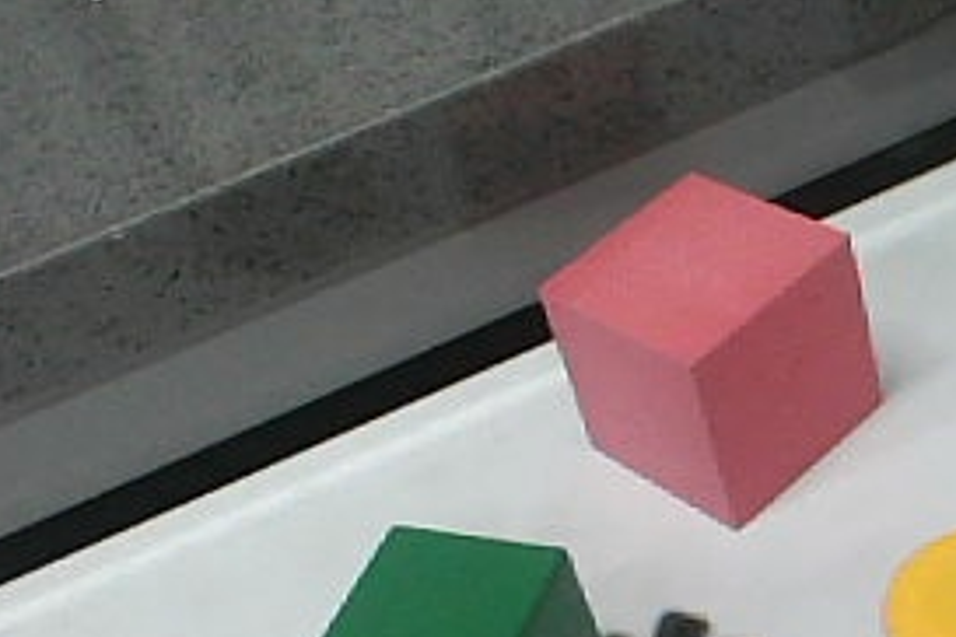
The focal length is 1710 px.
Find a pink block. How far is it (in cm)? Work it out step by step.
Location: (709, 323)
Opposite edges: (627, 219), (813, 460)
Size in pixels = √((813 − 627)² + (460 − 219)²) = 304 px
True size ≈ 8.4 cm
Depth = focal length × true size / size in pixels = 1710 × 8.4 / 304 = 47.2 cm
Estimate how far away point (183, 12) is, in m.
0.566
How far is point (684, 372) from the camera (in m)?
0.428
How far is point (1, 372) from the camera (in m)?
0.478
